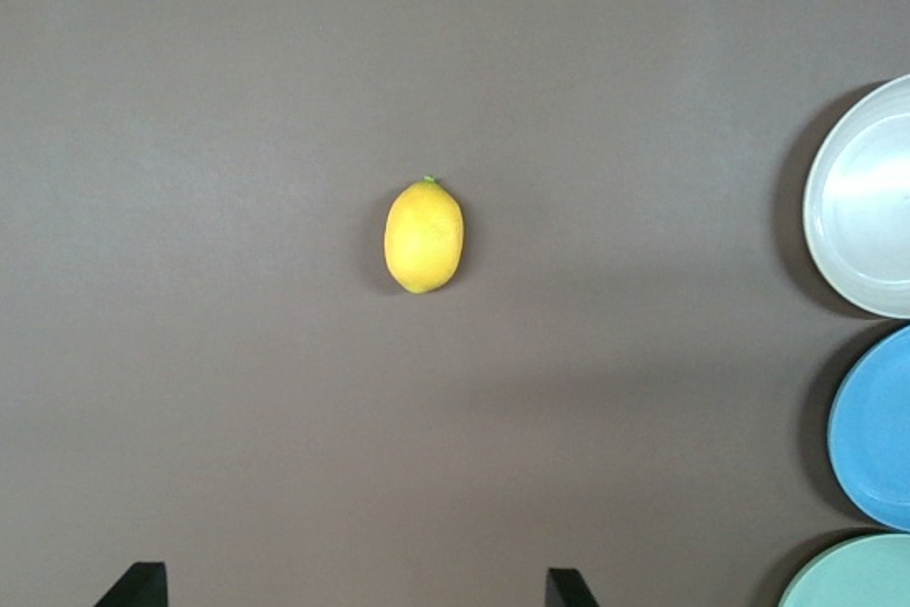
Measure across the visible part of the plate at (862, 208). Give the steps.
Actual size ≈ 16.8 cm
Endpoints: (863, 98), (863, 307)
Size in pixels = 307 - 98 = 209 px
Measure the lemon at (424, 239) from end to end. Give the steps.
Actual size ≈ 8.9 cm
Endpoints: (424, 179), (424, 292)
Size in pixels = 292 - 179 = 113 px
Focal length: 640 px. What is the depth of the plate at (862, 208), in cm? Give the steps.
Distance from the camera = focal length × actual size / size in pixels = 640 × 16.8 / 209 = 51.4 cm
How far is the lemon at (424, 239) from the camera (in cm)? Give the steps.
Distance from the camera = focal length × actual size / size in pixels = 640 × 8.9 / 113 = 50.4 cm
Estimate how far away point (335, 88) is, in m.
0.53
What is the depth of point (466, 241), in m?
0.55
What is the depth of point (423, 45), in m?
0.52
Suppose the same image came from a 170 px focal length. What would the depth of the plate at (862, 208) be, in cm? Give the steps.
Distance from the camera = focal length × actual size / size in pixels = 170 × 16.8 / 209 = 13.7 cm
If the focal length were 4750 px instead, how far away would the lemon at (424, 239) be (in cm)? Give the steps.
Distance from the camera = focal length × actual size / size in pixels = 4750 × 8.9 / 113 = 374.1 cm
